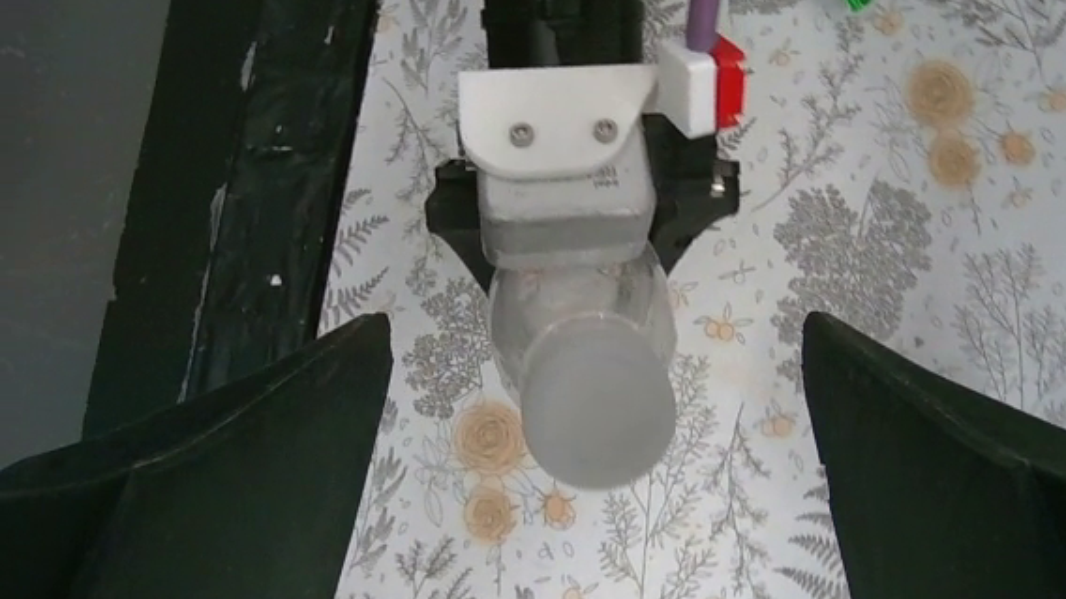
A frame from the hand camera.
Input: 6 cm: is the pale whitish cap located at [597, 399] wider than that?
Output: No
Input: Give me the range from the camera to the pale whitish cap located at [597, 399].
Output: 15.2 cm
